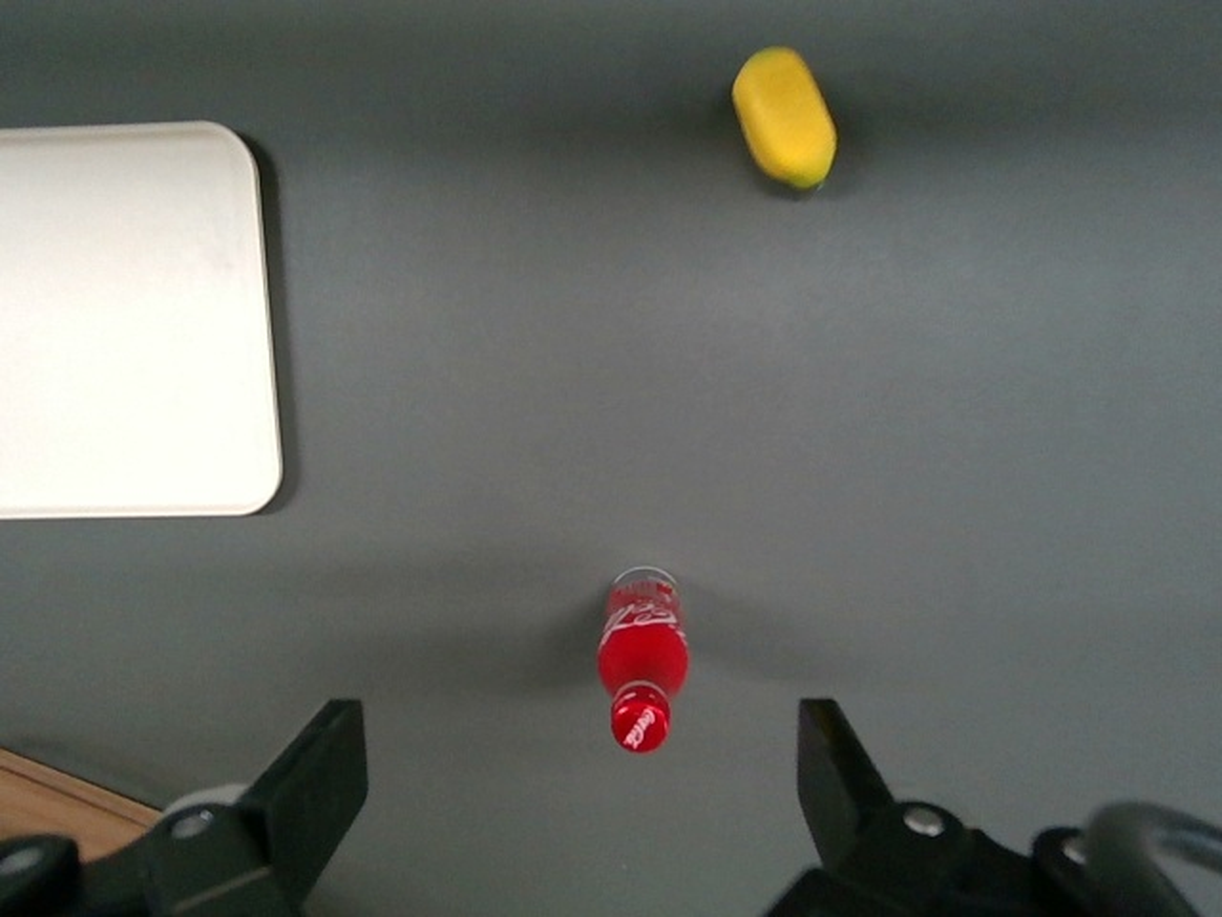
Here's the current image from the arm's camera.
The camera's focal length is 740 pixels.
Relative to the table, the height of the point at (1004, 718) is 0.0 cm.
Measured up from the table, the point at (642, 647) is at 12.5 cm.
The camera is 50.8 cm above the table.
